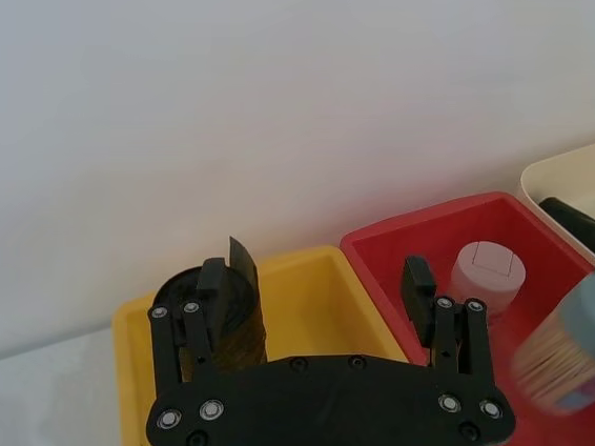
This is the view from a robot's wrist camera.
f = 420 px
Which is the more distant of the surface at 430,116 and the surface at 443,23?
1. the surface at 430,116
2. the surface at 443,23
1.

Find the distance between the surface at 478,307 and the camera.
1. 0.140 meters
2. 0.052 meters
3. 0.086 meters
1.

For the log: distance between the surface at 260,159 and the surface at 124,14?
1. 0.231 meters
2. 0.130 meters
2.

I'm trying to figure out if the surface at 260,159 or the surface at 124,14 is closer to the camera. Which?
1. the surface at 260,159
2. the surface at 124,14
2.

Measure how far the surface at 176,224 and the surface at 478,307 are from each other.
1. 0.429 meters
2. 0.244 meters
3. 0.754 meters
2.

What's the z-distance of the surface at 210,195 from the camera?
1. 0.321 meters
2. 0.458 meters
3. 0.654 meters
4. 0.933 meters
1.

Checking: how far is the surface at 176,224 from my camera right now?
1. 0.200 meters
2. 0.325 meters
2.

